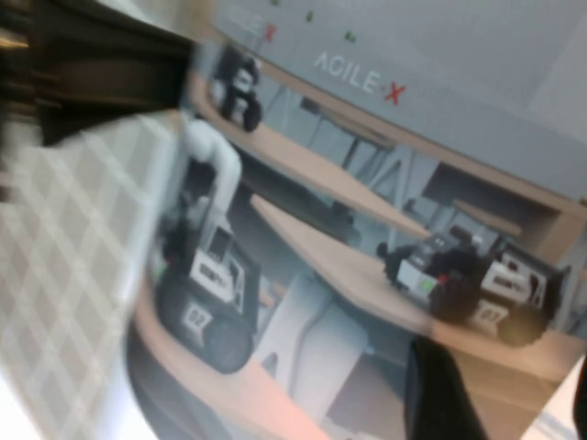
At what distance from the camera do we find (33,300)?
0.39 m

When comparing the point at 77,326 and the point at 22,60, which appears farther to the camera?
the point at 77,326

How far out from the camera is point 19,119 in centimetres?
20.5

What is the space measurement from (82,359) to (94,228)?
3.43 inches

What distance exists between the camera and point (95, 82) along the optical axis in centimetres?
20.7

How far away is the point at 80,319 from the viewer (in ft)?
1.14

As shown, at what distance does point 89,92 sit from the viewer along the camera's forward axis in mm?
207

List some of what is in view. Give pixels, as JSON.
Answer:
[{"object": "page", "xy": [367, 183]}]

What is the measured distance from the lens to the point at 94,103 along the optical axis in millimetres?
209

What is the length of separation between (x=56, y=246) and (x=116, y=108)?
0.588 ft

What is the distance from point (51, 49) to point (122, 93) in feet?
0.09

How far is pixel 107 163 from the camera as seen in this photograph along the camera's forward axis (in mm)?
310

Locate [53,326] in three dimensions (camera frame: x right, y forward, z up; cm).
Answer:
(-15.9, 37.5, -6.3)

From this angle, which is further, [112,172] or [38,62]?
[112,172]

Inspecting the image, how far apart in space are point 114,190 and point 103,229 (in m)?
0.03

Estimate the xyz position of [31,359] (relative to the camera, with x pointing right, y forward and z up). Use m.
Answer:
(-0.186, 0.403, -0.092)

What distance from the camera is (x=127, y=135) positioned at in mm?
293

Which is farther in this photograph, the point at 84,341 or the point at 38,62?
the point at 84,341
